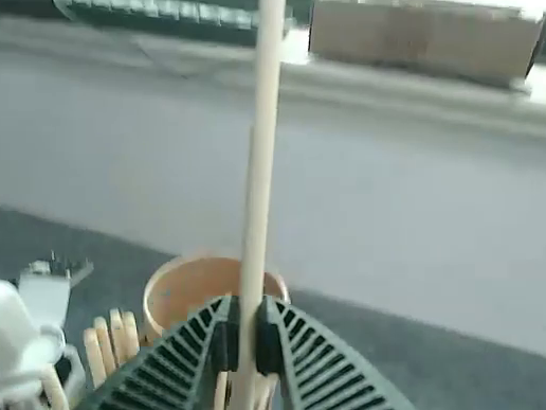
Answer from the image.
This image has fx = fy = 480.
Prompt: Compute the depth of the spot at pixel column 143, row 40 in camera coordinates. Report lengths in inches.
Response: 19.8 inches

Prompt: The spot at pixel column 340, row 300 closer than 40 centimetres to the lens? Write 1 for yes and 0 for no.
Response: 0

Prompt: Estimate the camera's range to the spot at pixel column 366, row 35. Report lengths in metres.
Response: 0.425 metres

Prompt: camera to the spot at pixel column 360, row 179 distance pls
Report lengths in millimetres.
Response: 468 millimetres

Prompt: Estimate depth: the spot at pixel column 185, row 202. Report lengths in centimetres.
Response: 56.5 centimetres

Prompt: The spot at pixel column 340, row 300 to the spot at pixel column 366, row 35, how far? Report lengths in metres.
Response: 0.280 metres

